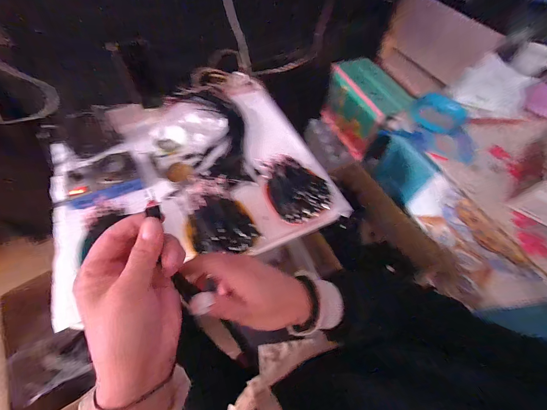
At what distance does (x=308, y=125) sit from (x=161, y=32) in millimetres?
696

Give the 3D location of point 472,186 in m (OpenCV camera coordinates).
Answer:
(0.479, -0.045, 0.572)

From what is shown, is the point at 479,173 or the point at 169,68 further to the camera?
the point at 169,68

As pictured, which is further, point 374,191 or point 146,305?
point 374,191

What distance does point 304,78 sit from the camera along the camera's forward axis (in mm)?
1052

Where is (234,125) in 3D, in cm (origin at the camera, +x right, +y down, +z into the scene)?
(-11.2, -22.9, 68.1)

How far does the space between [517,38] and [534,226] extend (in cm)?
56.1

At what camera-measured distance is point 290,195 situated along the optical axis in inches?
19.83

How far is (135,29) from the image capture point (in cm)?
61.7

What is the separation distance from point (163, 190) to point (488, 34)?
0.88 m

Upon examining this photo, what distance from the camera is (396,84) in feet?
2.85

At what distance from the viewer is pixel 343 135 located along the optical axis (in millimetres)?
1016

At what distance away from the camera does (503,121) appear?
63.9 centimetres

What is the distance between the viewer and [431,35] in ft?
2.42

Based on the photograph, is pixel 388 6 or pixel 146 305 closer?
pixel 146 305

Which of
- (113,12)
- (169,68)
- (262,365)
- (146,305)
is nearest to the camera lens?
(146,305)

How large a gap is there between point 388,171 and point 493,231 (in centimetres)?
30.1

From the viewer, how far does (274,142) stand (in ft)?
2.13

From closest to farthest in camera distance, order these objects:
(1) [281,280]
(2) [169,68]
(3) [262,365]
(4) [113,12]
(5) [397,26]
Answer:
1. (1) [281,280]
2. (3) [262,365]
3. (4) [113,12]
4. (2) [169,68]
5. (5) [397,26]

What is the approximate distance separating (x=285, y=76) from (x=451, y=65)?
64.1cm

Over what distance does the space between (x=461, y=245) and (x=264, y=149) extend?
57.1 cm

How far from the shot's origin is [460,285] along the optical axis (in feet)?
2.16

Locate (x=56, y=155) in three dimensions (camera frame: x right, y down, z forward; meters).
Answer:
(-0.571, -0.130, 0.625)
